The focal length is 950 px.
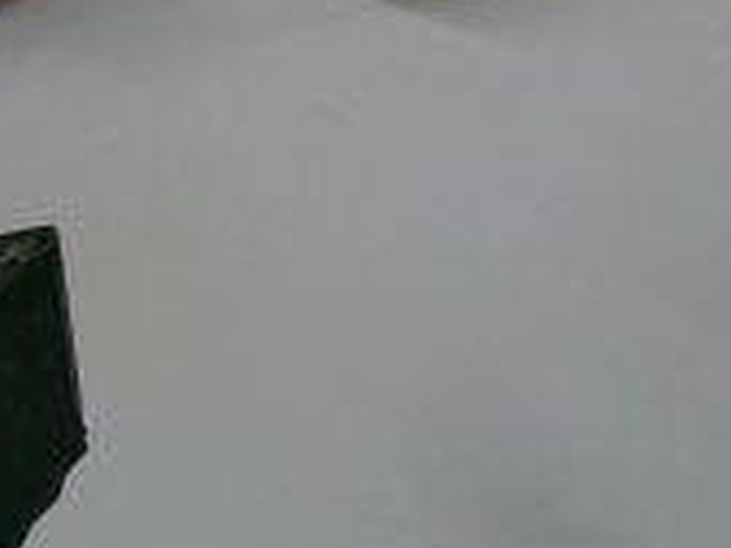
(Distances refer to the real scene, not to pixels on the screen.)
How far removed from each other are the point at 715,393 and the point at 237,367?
0.10 meters

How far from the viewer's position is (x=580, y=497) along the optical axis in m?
0.17

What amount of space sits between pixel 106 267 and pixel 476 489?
119mm

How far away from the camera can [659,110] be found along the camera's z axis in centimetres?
25.1

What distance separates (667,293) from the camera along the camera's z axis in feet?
0.67

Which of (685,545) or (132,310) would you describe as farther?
(132,310)

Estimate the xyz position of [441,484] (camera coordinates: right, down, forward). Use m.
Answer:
(0.015, 0.040, 0.184)

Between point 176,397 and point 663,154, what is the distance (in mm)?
134

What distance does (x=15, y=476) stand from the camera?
85mm

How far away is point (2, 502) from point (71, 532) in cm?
11.8

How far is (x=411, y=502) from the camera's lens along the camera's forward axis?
182 mm

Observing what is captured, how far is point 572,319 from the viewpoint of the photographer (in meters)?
0.21

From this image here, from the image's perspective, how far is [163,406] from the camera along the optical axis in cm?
21.2

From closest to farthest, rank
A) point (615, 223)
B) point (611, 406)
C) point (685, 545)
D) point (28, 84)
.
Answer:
point (685, 545) < point (611, 406) < point (615, 223) < point (28, 84)

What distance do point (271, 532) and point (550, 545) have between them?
0.05 metres

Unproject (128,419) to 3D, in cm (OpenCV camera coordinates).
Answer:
(-5.0, 3.1, 21.2)

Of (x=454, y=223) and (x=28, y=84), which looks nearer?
(x=454, y=223)

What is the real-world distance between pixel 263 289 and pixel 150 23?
6.15 inches

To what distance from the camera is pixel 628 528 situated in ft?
0.55

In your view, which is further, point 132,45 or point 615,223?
point 132,45

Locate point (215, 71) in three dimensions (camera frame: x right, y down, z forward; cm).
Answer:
(-4.9, -6.7, 31.2)

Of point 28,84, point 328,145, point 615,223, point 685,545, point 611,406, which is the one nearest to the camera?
point 685,545

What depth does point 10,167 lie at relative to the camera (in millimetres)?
294
